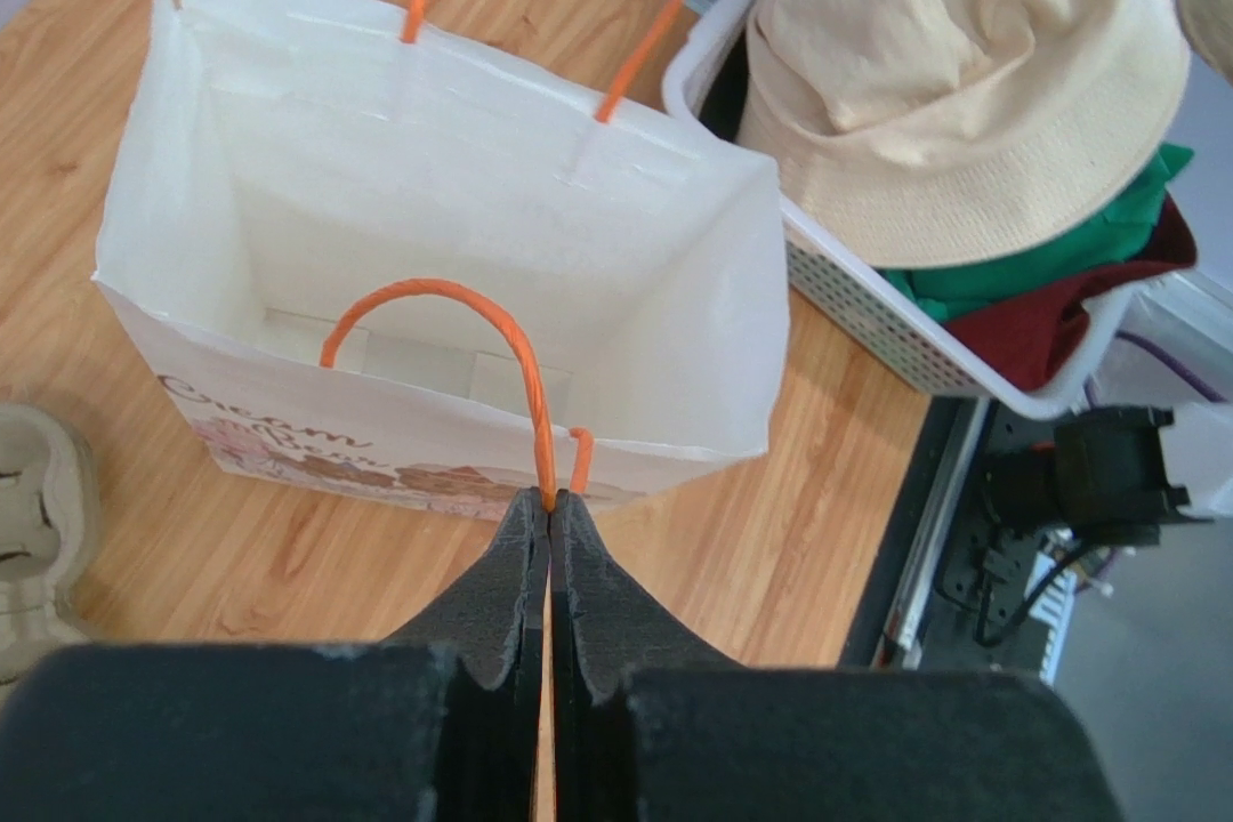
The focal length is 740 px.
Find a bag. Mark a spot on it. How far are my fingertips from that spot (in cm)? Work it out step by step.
Where the fingertips would meet: at (549, 512), depth ≈ 14.9 cm
Bag: at (346, 161), depth ≈ 31.5 cm
Ahead = object depth - fingertip depth = 31.5 - 14.9 = 16.6 cm
Right of the fingertips ≈ -8.7 cm
Down from the fingertips ≈ -12.8 cm
Straight-line distance = √(ahead² + right² + down²) = √(16.6² + (-8.7)² + (-12.8)²) = 22.7 cm
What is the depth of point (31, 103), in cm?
47.6
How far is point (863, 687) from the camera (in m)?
0.032
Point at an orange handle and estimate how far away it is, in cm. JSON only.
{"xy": [605, 110], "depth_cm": 28.2}
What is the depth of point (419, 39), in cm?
26.5
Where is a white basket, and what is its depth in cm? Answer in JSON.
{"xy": [833, 277], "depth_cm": 51.2}
